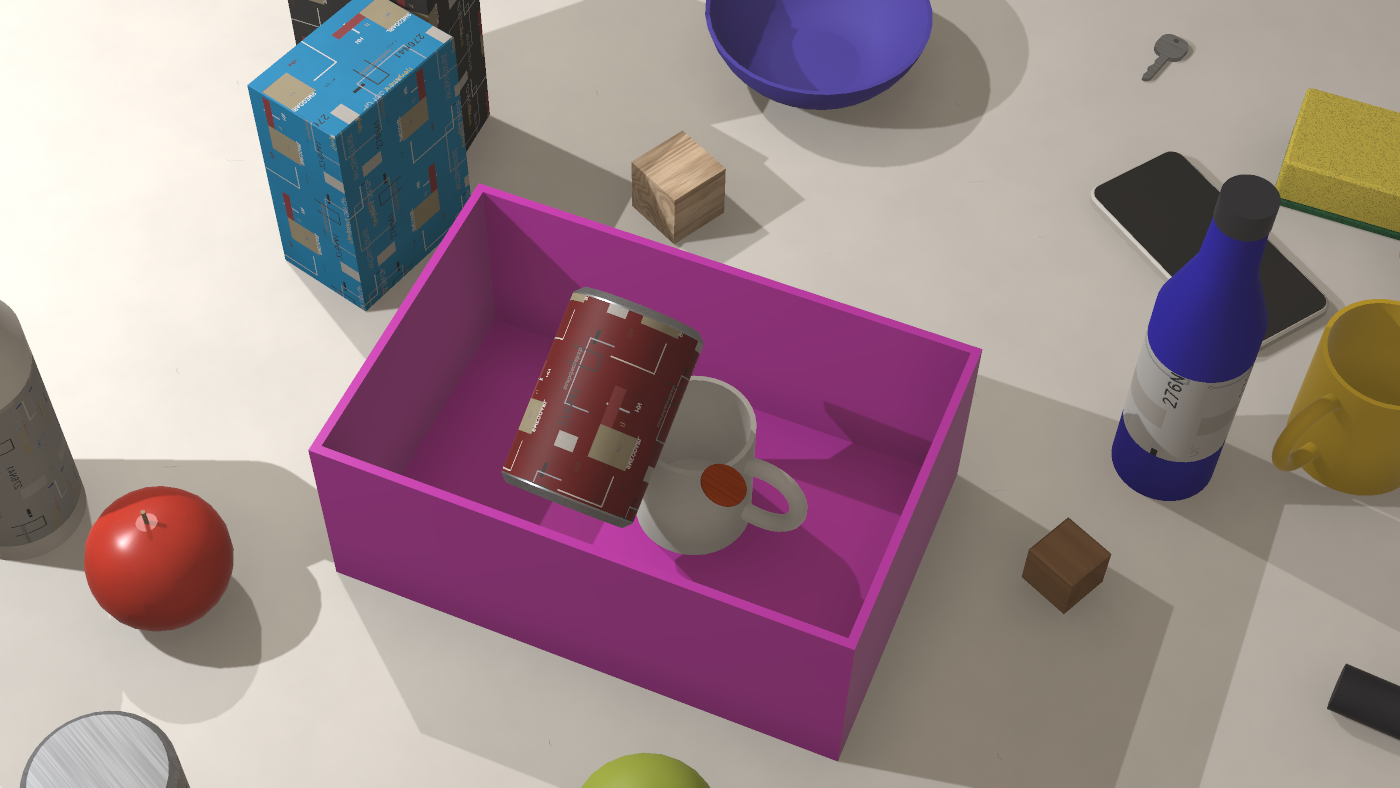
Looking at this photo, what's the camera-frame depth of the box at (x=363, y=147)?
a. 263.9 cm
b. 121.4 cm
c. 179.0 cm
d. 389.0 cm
b
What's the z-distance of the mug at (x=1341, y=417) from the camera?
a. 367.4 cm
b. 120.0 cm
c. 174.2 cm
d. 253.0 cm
b
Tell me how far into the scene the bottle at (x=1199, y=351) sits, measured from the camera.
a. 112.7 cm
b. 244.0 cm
a
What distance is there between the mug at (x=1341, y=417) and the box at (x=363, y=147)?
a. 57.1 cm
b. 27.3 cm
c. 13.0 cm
a
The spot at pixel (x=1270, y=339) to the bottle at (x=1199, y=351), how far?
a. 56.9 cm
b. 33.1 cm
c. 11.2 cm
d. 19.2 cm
d
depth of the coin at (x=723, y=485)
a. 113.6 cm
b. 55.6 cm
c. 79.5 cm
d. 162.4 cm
a
